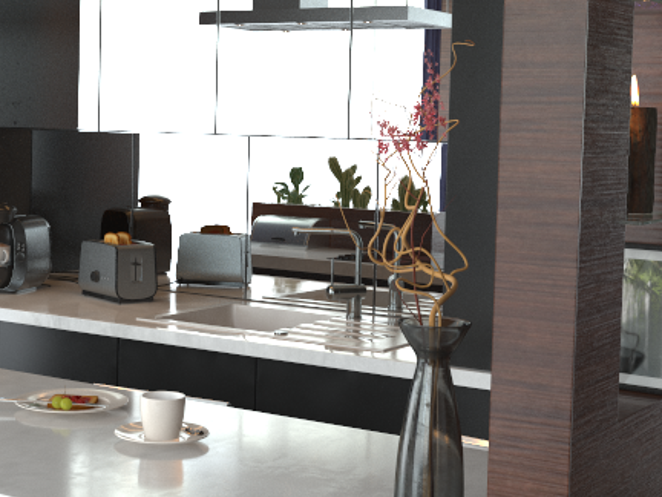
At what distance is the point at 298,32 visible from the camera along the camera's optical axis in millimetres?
4199

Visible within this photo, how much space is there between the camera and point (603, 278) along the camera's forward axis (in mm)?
1770

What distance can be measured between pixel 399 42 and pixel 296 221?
763 millimetres

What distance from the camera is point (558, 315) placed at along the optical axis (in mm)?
1703

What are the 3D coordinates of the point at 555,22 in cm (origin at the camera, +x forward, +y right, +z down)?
(168, 28, -28)

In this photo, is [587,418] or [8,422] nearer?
[587,418]

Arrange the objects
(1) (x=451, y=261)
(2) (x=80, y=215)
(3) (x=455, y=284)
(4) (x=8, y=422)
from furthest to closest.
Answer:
(2) (x=80, y=215)
(1) (x=451, y=261)
(4) (x=8, y=422)
(3) (x=455, y=284)

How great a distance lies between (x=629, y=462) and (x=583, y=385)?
0.78 feet

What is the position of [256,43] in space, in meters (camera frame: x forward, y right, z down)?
(4.28, -0.24, -0.65)

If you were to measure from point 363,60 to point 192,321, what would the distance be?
38.6 inches

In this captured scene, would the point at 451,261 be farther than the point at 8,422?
Yes

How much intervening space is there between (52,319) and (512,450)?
2.61 metres

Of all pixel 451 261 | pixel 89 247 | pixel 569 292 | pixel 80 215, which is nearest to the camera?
pixel 569 292

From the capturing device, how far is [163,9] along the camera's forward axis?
14.6 ft

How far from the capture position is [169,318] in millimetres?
4168

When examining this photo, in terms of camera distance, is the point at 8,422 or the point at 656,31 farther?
the point at 8,422

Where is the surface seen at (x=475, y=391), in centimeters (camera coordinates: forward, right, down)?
(345, 36, 36)

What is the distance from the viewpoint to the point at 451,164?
3439 mm

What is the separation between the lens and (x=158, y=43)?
4477 millimetres

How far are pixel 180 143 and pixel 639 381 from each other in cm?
286

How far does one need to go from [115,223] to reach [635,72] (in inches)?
124

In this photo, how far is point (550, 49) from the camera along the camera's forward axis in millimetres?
1683

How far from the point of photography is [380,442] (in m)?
2.63
